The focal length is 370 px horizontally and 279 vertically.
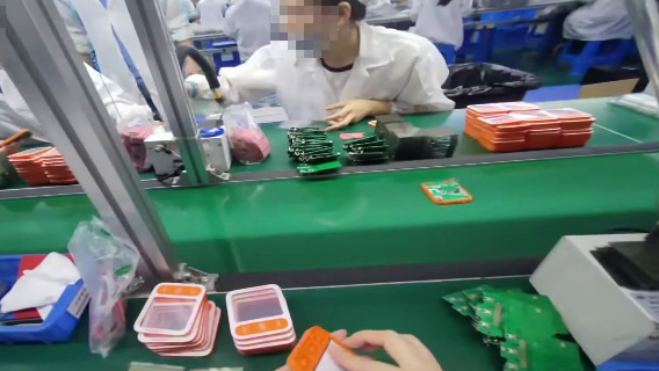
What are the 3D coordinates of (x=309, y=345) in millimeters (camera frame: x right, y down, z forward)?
(-17, 167, 281)

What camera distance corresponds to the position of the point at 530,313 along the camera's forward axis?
0.416m

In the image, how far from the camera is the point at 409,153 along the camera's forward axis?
2.679 ft

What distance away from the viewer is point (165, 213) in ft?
2.629

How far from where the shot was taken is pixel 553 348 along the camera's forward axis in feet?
1.285

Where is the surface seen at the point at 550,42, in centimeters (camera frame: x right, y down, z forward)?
(233.1, -204.0, 472.8)

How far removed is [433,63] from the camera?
1.009 metres

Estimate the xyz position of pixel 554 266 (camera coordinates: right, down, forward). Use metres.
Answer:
(0.235, 0.117, 0.437)

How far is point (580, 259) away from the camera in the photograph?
394 mm

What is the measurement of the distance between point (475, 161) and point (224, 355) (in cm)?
71.1

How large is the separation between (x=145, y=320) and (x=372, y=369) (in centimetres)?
24.4

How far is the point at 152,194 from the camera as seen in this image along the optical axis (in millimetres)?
780

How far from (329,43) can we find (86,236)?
2.513ft

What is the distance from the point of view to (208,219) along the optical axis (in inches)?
32.10

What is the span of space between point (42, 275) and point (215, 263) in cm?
53.3

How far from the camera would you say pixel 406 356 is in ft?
0.918
